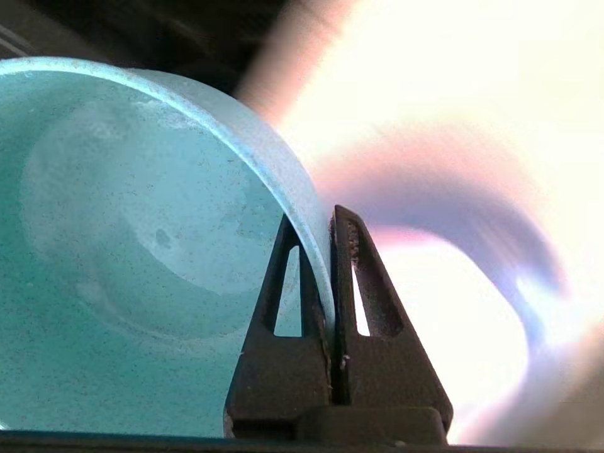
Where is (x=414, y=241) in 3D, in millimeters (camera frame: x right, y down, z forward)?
(65, 9, 244)

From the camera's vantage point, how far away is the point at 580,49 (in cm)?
22.4

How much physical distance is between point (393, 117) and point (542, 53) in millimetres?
84

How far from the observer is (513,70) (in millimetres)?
222

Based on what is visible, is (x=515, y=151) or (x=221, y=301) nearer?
(x=221, y=301)

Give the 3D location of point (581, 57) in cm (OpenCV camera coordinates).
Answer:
(14.7, -8.9, 22.6)

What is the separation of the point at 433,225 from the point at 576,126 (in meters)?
0.096

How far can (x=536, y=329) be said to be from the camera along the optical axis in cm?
28.3

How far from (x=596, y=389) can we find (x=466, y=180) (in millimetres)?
199

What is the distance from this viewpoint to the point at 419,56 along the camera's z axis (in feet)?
0.690

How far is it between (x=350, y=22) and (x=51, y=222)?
163 millimetres

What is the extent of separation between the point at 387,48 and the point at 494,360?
0.217 metres

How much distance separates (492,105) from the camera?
227 mm

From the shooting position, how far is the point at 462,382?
0.293 metres

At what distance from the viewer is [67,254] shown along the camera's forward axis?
0.172 m

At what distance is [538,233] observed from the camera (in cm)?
25.8

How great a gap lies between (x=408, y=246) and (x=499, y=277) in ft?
0.216

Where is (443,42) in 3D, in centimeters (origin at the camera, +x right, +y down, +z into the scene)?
(7.0, -9.2, 21.0)

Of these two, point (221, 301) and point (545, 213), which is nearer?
point (221, 301)

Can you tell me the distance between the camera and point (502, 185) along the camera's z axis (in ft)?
0.798
